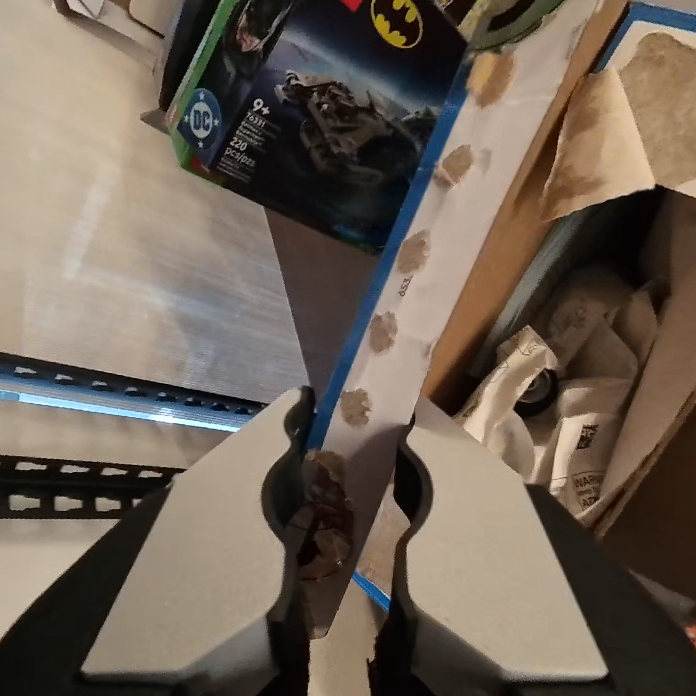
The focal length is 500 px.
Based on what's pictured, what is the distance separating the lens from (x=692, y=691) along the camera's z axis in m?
0.054

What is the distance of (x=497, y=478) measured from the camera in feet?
0.305

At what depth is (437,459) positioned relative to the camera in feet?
0.323

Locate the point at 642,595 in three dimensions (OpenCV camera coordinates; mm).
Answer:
(43, 37, 67)

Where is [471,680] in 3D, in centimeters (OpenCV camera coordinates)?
(1.6, 4.4, 5.8)

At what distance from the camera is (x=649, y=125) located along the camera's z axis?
164 mm

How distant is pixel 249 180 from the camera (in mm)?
466

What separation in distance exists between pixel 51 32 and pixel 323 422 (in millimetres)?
944

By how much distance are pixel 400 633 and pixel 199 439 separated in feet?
1.621

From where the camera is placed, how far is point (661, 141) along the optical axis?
162mm

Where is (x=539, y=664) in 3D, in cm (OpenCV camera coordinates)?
(2.5, 4.1, 5.7)

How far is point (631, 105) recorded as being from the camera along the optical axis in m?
0.167

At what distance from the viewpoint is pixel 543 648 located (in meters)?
0.060

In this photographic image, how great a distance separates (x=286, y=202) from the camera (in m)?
0.498
